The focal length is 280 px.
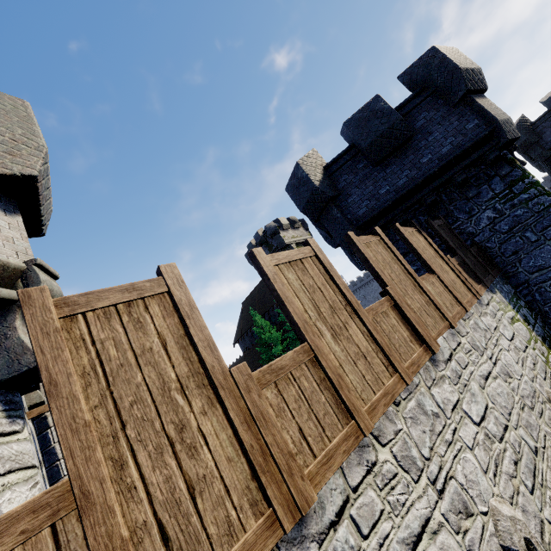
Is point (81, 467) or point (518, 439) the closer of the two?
point (81, 467)

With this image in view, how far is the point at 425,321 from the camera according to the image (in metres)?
4.34

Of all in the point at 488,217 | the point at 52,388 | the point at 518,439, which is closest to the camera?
the point at 52,388

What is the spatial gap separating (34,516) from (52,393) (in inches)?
22.7

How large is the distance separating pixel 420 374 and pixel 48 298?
156 inches

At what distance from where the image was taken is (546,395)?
5.01 metres

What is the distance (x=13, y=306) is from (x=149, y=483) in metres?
3.01

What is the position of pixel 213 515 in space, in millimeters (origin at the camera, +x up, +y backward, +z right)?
(-1496, -1719, -389)

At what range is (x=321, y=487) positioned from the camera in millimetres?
2119

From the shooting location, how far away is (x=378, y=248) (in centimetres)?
493

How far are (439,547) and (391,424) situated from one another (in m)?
0.95

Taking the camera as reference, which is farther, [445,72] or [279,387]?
[445,72]

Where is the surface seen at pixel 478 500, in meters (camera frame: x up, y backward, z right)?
(-2.34, -2.86, 2.10)

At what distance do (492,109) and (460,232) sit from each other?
364 centimetres

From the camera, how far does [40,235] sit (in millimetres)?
4742

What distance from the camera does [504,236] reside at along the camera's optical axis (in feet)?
26.3

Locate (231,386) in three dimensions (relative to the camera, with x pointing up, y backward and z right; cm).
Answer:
(-88, -218, -35)

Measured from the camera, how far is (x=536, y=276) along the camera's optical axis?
302 inches

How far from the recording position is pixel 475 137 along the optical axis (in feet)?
26.7

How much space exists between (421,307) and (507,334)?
9.17 feet

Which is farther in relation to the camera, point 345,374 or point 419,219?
point 419,219

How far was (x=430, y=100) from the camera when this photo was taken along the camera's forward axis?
8.71 m

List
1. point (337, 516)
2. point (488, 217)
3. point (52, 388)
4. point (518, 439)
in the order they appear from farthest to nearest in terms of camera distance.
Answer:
1. point (488, 217)
2. point (518, 439)
3. point (337, 516)
4. point (52, 388)
